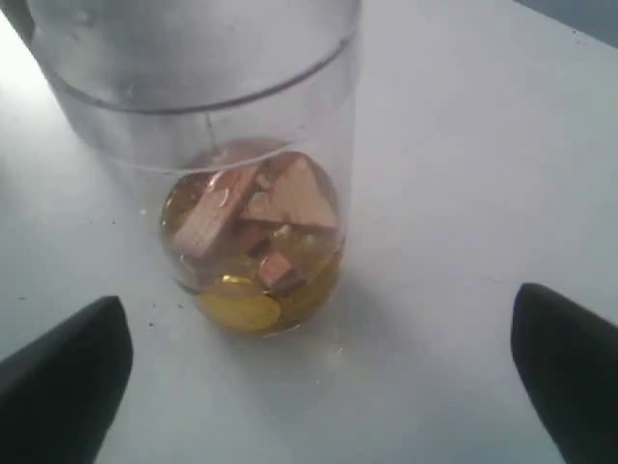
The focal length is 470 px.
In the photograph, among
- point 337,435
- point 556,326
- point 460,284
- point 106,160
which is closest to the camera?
point 556,326

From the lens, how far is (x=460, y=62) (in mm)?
381

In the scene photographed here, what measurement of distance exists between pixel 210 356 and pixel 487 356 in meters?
0.13

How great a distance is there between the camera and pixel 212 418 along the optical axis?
215mm

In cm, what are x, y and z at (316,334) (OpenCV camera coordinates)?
(0.4, 6.3, 23.9)

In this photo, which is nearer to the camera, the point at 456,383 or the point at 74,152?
the point at 456,383

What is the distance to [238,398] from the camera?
220 mm

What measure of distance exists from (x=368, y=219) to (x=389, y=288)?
4.7 cm

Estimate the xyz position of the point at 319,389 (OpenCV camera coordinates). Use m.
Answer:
(0.005, 0.083, 0.222)

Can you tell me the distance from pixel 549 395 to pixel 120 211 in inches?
10.01

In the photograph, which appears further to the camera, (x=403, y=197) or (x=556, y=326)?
(x=403, y=197)

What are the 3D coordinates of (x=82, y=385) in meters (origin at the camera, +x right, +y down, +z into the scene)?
(-0.046, 0.036, 0.099)

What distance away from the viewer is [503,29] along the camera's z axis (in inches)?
16.10

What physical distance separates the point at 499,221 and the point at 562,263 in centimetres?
3.9

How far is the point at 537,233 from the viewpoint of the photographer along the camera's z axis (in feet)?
0.90

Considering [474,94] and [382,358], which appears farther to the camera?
[474,94]

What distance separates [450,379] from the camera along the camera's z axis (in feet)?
0.74

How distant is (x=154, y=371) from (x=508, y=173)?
0.24 metres

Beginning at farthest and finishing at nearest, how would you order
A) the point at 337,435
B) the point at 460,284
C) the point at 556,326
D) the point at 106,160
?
the point at 106,160
the point at 460,284
the point at 337,435
the point at 556,326

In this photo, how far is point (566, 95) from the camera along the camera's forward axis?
0.35 meters

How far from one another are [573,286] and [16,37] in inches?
18.30

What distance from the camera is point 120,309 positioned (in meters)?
0.12

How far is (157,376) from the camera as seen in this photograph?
227 millimetres
